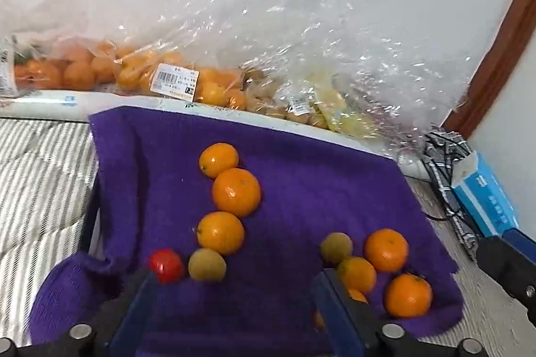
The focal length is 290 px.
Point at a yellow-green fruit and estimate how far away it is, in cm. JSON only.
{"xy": [207, 265], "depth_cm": 19.6}
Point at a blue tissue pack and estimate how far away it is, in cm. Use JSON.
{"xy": [485, 196], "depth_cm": 32.5}
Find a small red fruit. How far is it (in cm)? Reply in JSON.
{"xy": [166, 265], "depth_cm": 18.5}
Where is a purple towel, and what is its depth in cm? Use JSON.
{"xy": [309, 172], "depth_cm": 31.8}
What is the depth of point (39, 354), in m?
0.062
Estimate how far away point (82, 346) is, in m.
0.065
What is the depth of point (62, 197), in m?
0.219
